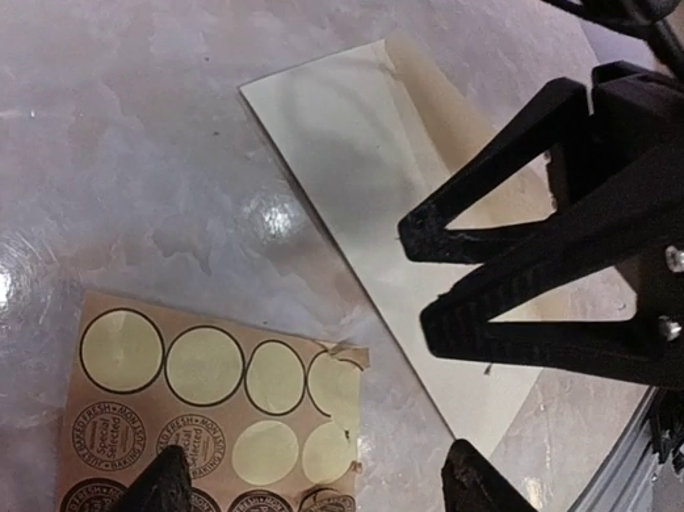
Suppose the image were accidentally flipped left-to-right. On which side of centre would the dark sticker seen at (109,435) then be, left or right?
Answer: Right
Is the strip of image to the left of the dark sticker seen at (109,435) narrower than the strip to its right?
Answer: Yes
